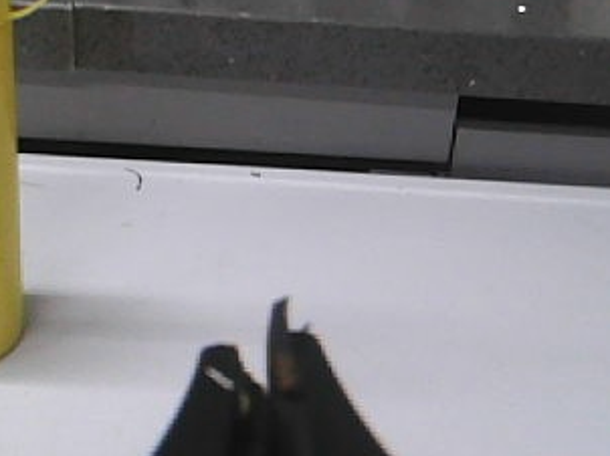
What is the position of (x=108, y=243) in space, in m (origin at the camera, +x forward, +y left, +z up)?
(0.504, 0.100, -0.008)

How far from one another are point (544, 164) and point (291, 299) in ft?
0.689

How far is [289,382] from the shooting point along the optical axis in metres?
0.101

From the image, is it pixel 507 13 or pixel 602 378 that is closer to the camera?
pixel 602 378

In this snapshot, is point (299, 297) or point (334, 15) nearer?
point (299, 297)

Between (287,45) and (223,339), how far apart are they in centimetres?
18.6

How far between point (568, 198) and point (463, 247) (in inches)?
3.76

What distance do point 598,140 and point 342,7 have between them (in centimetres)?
17.1

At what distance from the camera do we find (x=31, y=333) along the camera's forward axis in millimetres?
432

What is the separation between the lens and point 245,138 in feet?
1.945

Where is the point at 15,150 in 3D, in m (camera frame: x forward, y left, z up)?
(0.385, 0.114, 0.030)

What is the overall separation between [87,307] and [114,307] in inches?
0.47

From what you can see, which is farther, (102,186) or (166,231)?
(102,186)

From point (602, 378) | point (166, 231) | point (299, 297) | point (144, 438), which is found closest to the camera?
point (144, 438)

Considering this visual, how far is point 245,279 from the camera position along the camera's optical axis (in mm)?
488

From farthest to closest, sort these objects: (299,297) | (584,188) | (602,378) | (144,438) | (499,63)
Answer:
(584,188) → (499,63) → (299,297) → (602,378) → (144,438)

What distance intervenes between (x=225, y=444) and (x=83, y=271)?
403 mm

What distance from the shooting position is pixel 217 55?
549 millimetres

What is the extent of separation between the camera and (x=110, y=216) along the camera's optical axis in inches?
20.78

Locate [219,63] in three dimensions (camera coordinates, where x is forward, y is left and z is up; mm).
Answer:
(552, 48, 92)

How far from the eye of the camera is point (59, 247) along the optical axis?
497 mm

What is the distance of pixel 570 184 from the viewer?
24.14 inches

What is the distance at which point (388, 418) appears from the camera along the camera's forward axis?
409 mm
